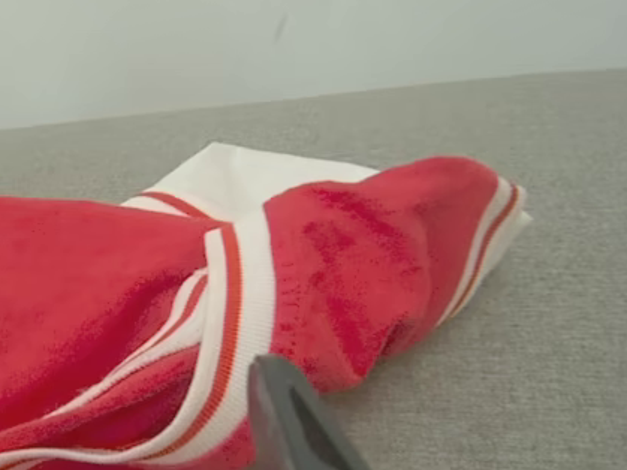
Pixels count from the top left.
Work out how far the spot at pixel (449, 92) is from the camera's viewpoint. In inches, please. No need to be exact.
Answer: 16in, roughly.
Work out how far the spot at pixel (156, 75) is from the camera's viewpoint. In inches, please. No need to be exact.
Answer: 25in, roughly.
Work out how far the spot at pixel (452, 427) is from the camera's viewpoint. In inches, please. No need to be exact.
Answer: 8in, roughly.
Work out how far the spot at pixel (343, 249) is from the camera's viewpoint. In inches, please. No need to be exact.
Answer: 8in, roughly.
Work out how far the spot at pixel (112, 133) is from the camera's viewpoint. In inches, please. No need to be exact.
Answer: 16in, roughly.
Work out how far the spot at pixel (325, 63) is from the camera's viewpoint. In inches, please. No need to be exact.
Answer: 24in, roughly.
